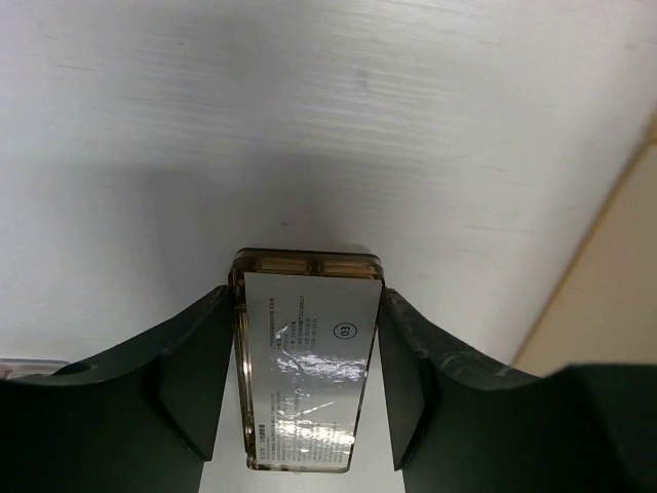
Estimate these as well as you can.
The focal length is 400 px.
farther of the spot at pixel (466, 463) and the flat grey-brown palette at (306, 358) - the flat grey-brown palette at (306, 358)
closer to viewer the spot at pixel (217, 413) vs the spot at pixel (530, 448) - the spot at pixel (530, 448)
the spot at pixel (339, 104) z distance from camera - 118mm
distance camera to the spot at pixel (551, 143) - 131mm
